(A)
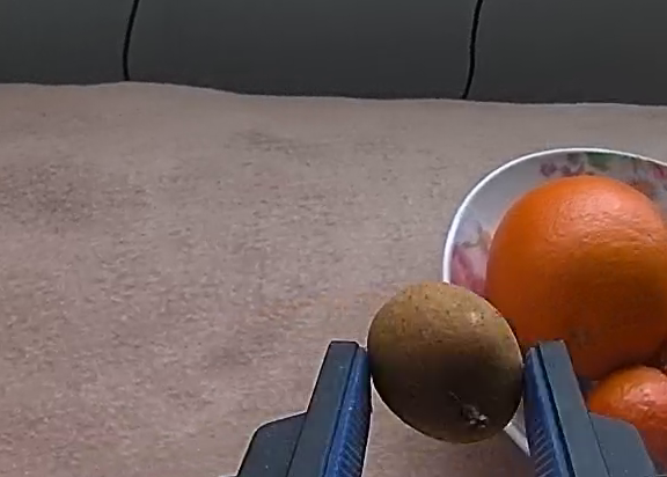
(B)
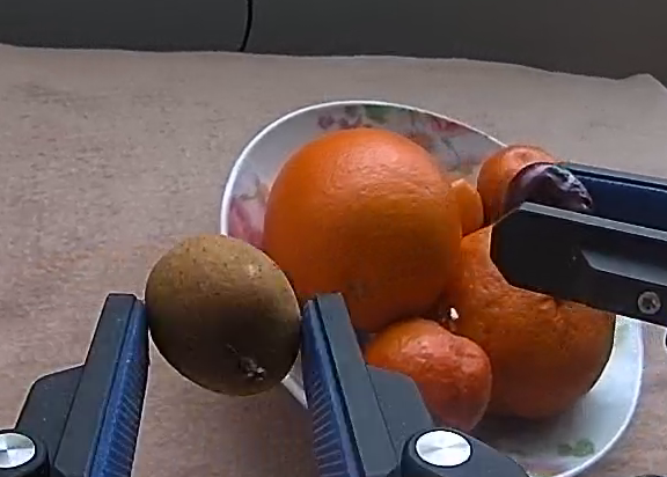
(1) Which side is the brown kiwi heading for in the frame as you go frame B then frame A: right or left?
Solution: right
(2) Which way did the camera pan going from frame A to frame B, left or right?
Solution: right
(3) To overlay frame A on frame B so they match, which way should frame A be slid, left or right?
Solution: left
